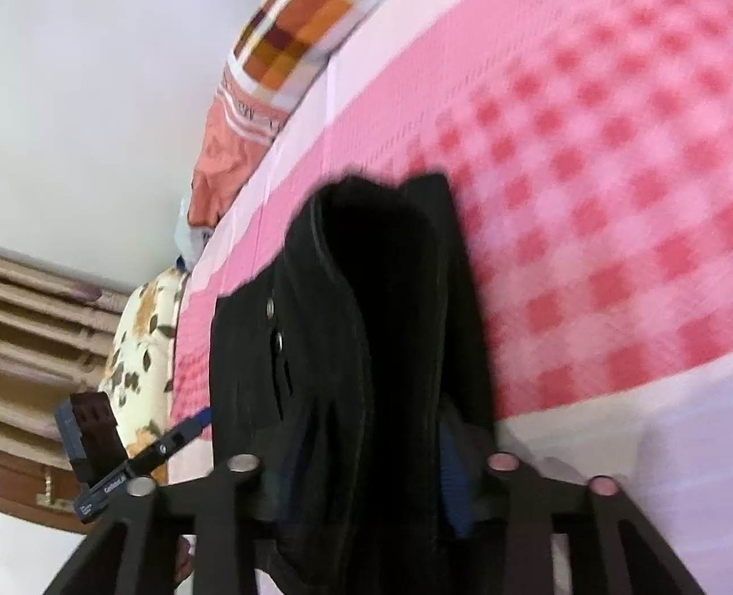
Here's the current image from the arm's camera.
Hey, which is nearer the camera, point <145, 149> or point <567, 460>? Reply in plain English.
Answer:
Between point <145, 149> and point <567, 460>, the one more in the foreground is point <567, 460>.
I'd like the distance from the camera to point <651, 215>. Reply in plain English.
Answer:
Point <651, 215> has a depth from the camera of 0.093 m.
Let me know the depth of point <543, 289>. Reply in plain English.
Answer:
The distance from the camera to point <543, 289> is 0.126 m.
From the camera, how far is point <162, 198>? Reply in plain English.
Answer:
Looking through the camera, point <162, 198> is about 0.875 m away.
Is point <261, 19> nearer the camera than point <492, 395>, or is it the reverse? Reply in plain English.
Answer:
Comparing how far point <261, 19> and point <492, 395> are from the camera, the nearer is point <492, 395>.
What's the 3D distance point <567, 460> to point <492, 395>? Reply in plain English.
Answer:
A string stretched from point <567, 460> to point <492, 395> would measure 0.042 m.
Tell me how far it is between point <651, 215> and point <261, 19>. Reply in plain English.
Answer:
Measured point to point, point <651, 215> and point <261, 19> are 0.592 m apart.
